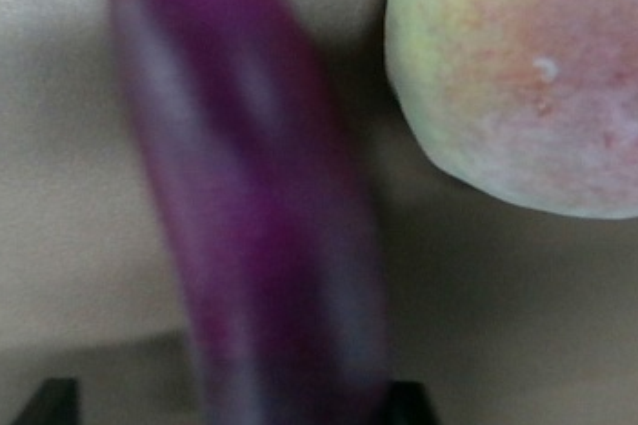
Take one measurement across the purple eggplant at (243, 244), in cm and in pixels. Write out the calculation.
Actual size: about 4.0 cm
Edge pixels: (172, 259), (375, 217)
Size in the image = sqrt((375 - 172)^2 + (259 - 217)^2) = 207 px
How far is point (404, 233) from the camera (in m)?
0.160
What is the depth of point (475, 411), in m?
0.173
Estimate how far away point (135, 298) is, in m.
0.157
